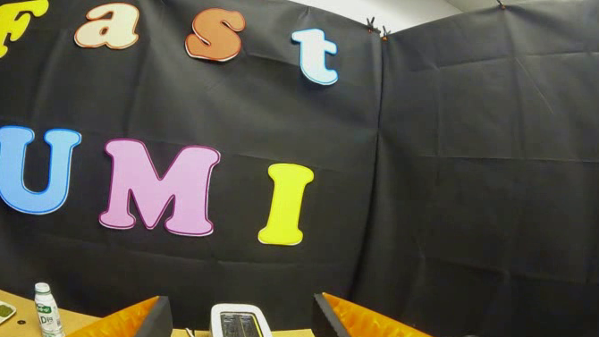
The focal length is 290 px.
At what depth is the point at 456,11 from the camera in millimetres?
2044

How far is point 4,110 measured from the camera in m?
0.59

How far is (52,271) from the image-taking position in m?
0.65

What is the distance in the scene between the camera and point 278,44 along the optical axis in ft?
3.65

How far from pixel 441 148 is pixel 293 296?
33.32 inches

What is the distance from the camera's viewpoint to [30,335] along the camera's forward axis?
37.3 cm

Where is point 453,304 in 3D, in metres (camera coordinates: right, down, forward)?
(0.555, 0.505, 0.781)

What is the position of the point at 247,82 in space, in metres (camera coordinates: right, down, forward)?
(-0.186, -0.366, 1.026)

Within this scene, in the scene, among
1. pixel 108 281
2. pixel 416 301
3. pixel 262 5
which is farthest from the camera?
pixel 262 5

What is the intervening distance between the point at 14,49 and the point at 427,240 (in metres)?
1.77

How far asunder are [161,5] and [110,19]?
0.22 metres

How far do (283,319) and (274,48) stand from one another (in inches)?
48.52

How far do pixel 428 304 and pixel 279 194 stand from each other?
72.3cm

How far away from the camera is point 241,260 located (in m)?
0.94

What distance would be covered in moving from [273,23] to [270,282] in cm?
119.8

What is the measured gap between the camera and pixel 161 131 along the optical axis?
0.88 meters

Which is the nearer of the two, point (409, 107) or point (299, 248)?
point (299, 248)

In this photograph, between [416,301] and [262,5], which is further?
[262,5]

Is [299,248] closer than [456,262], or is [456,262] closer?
[456,262]

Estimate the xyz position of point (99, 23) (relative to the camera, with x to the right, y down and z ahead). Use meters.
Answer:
(-0.730, -0.655, 0.781)

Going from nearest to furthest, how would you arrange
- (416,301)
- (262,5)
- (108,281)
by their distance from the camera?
(108,281)
(416,301)
(262,5)

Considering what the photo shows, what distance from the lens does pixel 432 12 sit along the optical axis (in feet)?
6.05

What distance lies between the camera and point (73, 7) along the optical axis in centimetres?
71.5
